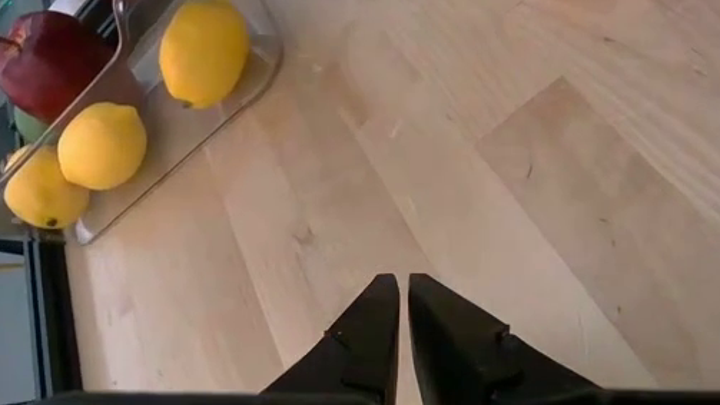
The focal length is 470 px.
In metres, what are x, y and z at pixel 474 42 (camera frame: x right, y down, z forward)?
(0.057, -0.080, 0.232)

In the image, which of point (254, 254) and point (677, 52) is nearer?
point (677, 52)

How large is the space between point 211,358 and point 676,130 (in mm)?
250

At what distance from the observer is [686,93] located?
6.96 inches

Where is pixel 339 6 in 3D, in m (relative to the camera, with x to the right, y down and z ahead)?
(-0.012, -0.121, 0.289)

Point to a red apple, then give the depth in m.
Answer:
(46, 60), 0.304 m

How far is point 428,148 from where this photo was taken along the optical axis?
22.8 cm

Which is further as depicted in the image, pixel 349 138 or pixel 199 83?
pixel 199 83

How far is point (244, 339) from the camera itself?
0.252 metres

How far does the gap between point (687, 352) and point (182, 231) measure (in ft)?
0.901

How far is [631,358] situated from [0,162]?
41.0 cm

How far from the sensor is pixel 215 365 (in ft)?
0.845

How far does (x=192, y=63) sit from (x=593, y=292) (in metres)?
0.244

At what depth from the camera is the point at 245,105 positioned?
12.08 inches

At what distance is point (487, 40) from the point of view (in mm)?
229

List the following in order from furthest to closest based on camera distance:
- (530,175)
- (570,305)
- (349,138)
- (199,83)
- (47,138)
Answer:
(47,138)
(199,83)
(349,138)
(530,175)
(570,305)

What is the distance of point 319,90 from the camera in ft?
0.908

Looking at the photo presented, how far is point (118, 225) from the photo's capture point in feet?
1.125
